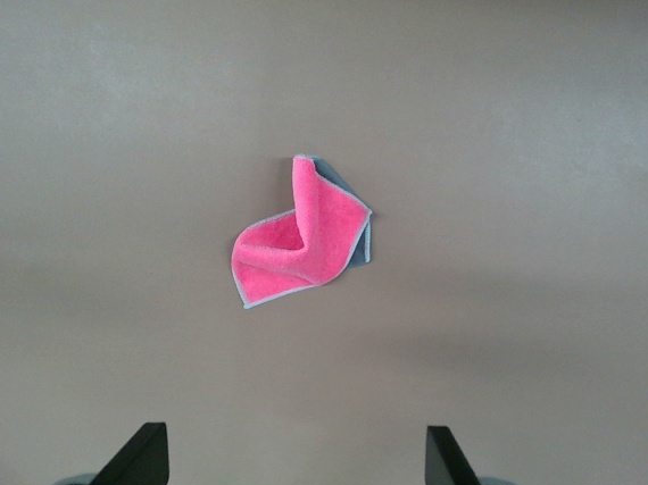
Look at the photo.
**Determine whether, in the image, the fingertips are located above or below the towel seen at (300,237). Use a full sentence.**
The fingertips appear below the towel seen at (300,237) in the image.

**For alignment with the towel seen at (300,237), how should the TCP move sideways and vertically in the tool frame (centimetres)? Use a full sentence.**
In the wrist camera view, aligning the jaws with the towel seen at (300,237) takes a move of 2.3 cm left and 6.0 cm up.

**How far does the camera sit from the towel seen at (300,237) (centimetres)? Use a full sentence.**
Looking through the camera, the towel seen at (300,237) is about 55.7 cm away.

